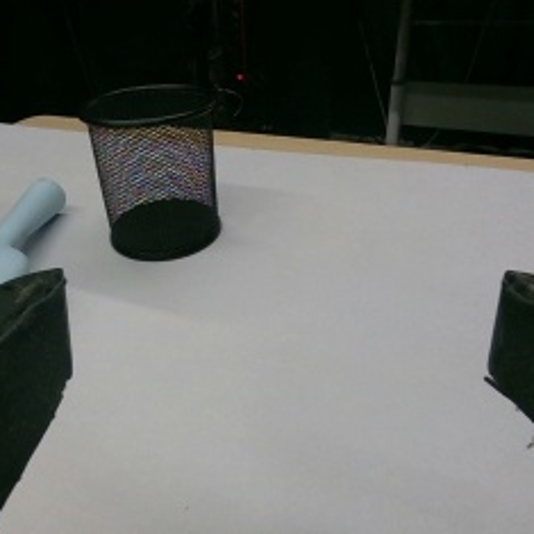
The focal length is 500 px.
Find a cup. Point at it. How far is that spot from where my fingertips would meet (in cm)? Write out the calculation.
Where the fingertips would meet: pixel (274, 289), depth ≈ 11.2 cm
Cup: pixel (151, 119), depth ≈ 28.9 cm
Ahead = object depth − fingertip depth = 28.9 − 11.2 = 17.7 cm
Right of the fingertips ≈ -5.8 cm
Down from the fingertips ≈ -8.9 cm
Distance = √(ahead² + right² + down²) = √(17.7² + (-5.8)² + (-8.9)²) = 20.6 cm
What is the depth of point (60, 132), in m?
0.589
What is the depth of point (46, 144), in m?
0.561
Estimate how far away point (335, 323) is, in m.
0.275
